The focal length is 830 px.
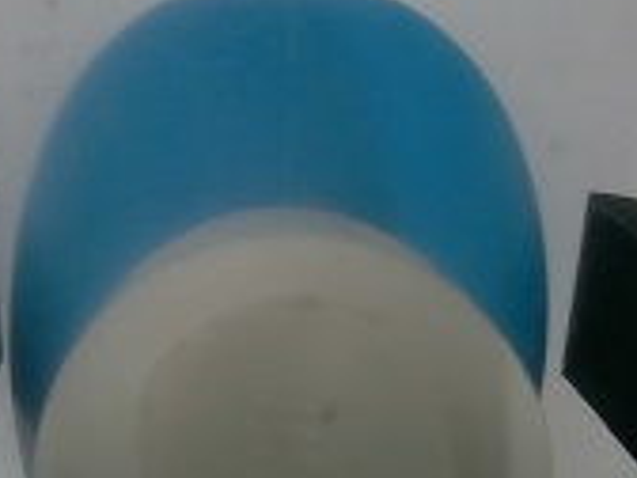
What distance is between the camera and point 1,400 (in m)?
0.24

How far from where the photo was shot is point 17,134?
22.8cm

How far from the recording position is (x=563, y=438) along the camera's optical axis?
0.26m

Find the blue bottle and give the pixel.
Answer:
(282, 297)

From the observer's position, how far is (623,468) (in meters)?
0.26

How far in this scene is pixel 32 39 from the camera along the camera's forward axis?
222 millimetres

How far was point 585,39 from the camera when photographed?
237mm

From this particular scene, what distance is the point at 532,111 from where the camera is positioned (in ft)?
0.79

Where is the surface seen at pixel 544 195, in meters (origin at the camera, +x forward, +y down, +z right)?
(0.245, -0.013, 0.063)

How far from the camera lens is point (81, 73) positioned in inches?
8.85
